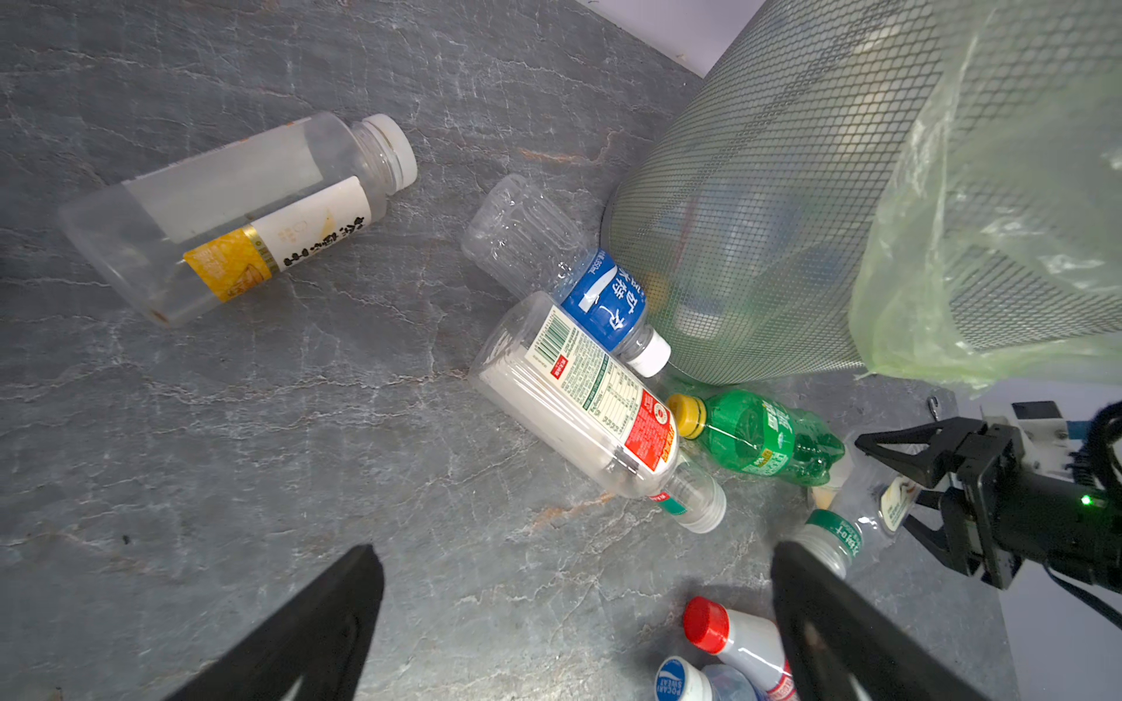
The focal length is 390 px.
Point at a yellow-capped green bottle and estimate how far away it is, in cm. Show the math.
Position in the image: (765, 439)
Opposite edges: (741, 472), (765, 399)
Apparent size = sqrt((765 - 741)**2 + (472 - 399)**2) = 77 px
Real size ~ 5.7 cm
Depth = focal length * real size / apparent size = 390 * 5.7 / 77 = 28.9 cm
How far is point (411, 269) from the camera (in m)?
0.27
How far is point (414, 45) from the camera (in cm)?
30.6
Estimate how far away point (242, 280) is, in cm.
19.3
